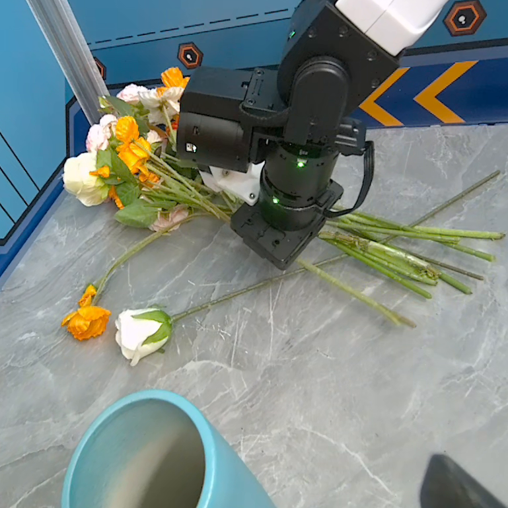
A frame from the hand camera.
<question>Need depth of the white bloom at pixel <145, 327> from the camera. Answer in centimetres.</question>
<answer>46.9 cm.</answer>
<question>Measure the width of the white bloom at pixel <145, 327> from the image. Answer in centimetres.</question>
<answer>5.8 cm.</answer>
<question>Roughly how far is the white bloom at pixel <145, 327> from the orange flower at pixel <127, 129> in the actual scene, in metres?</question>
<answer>0.248 m.</answer>
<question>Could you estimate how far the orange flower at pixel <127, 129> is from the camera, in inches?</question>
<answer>22.9 in.</answer>
